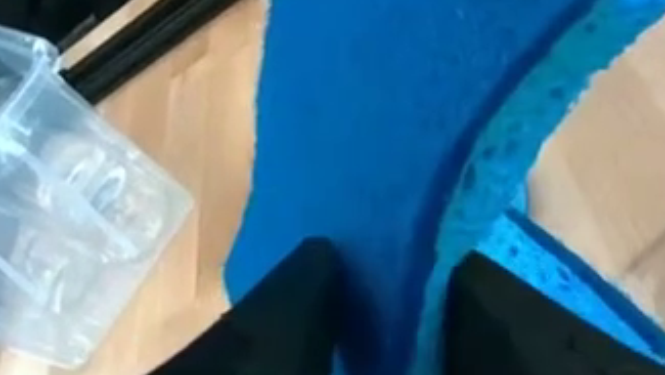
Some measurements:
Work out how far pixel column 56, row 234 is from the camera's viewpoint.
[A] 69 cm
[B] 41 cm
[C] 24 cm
B
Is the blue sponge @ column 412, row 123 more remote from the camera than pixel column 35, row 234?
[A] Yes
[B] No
B
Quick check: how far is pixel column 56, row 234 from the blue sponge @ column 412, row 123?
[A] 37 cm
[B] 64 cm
A
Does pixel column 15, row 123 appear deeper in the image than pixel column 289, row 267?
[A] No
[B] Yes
B
